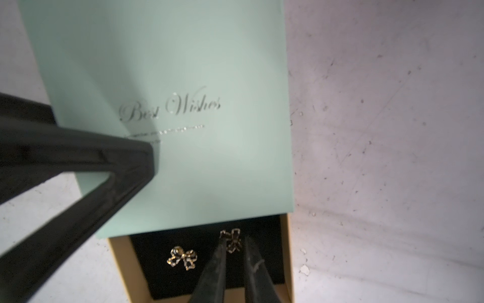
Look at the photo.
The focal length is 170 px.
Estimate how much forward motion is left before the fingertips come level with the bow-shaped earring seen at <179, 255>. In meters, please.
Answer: 0.009 meters.
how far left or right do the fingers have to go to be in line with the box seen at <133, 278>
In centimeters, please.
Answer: Left 6.4 centimeters.
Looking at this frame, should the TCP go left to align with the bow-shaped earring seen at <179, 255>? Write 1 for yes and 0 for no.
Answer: 1
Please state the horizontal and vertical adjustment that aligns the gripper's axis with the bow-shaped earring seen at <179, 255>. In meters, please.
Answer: Left 0.039 meters / down 0.020 meters.
